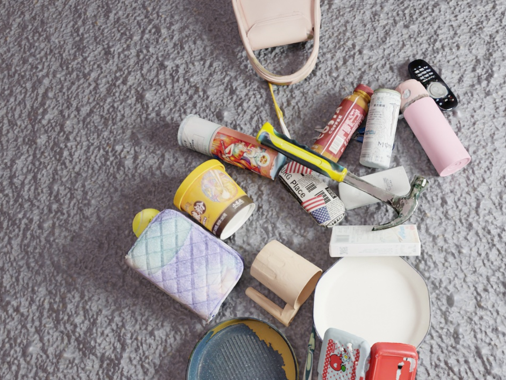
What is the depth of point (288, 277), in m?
0.83
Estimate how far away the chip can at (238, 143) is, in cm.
97.6
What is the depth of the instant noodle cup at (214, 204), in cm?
92.1
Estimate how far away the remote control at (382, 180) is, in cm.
93.6
